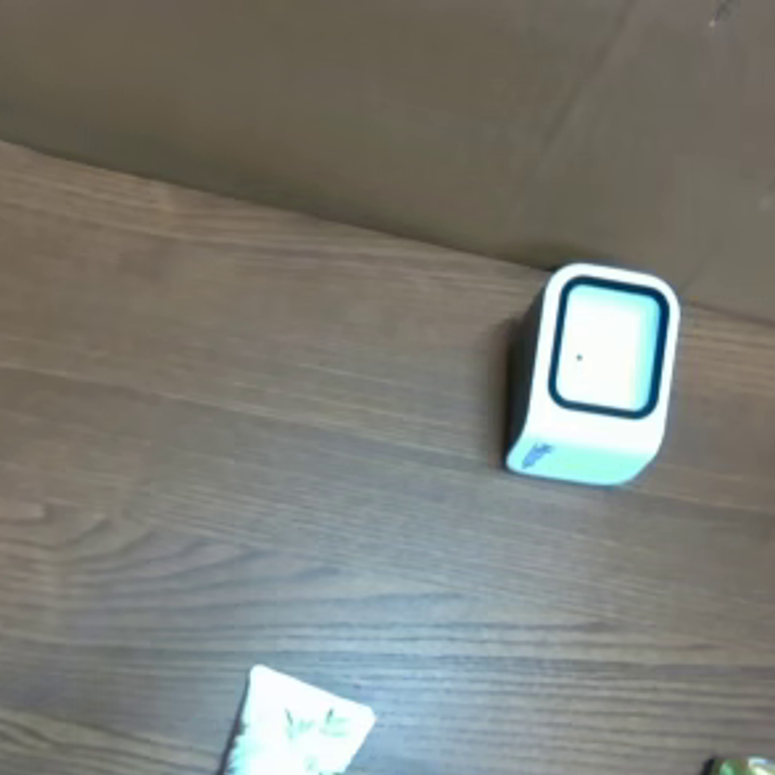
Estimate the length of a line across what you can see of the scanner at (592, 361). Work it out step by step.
Actual span ≈ 14.2 cm
Edge pixels: (577, 483), (605, 266)
Span in pixels = √((605 − 577)² + (483 − 266)²) = 219 px
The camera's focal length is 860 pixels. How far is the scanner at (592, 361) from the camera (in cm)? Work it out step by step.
Depth = focal length × actual span ÷ span in pixels = 860 × 14.2 ÷ 219 = 55.8 cm
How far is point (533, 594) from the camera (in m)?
0.56
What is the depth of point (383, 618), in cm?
54.0
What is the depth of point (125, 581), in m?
0.53
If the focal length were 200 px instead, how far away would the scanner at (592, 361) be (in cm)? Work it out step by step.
Depth = focal length × actual span ÷ span in pixels = 200 × 14.2 ÷ 219 = 13.0 cm
